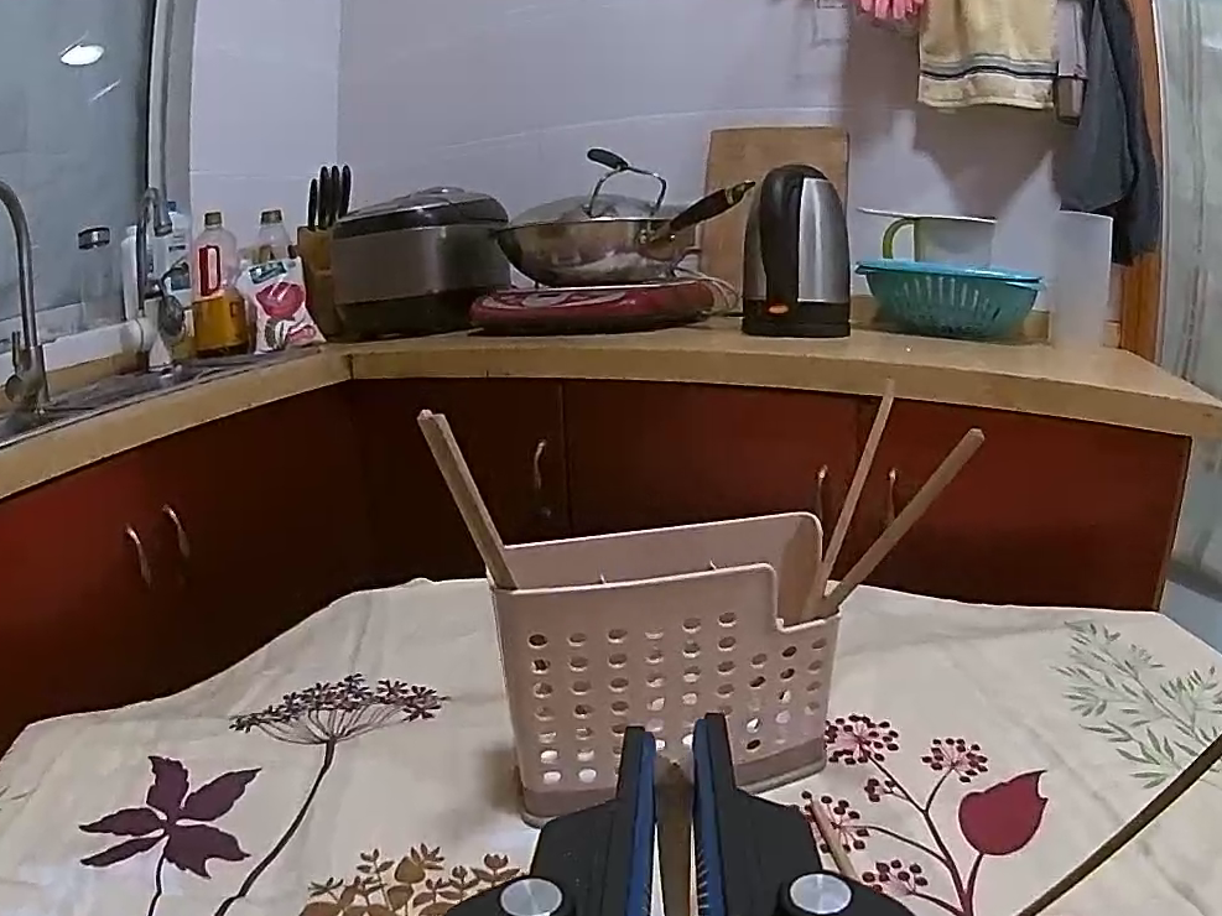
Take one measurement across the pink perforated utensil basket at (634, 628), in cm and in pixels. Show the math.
True size: about 17.7 cm
Edge pixels: (506, 685), (835, 638)
Apparent size = sqrt((835 - 506)^2 + (685 - 638)^2) = 332 px
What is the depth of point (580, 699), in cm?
37.2
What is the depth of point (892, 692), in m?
0.519
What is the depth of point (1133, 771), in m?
0.412
